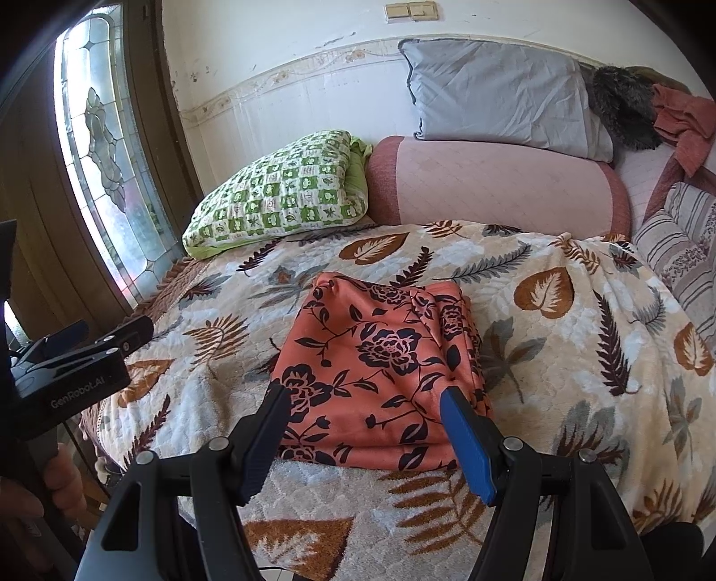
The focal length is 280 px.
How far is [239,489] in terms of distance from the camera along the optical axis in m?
0.06

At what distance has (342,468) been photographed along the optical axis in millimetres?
244

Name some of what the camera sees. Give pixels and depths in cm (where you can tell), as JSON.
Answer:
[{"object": "leaf-patterned blanket", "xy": [560, 358], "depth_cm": 30.1}, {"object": "striped cushion", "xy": [685, 242]}]

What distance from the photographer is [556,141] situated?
0.52 m

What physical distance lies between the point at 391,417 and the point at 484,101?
0.81 metres

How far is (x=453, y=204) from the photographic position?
62.6cm

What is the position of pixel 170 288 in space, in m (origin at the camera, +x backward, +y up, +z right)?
(-0.601, 0.072, -0.510)

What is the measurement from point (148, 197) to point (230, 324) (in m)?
0.88

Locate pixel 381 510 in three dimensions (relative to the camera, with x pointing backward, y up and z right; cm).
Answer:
(-20.7, -18.0, 1.8)

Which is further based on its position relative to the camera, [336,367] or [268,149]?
[268,149]

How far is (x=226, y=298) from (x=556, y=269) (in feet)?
2.16

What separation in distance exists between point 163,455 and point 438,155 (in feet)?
2.76

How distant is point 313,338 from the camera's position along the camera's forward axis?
0.31 m

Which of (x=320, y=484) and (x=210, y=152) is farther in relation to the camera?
(x=210, y=152)

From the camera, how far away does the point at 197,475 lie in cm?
6.0

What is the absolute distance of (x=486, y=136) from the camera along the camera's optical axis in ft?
1.95

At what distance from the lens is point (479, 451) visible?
0.250 feet

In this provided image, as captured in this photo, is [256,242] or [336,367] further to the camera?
[256,242]
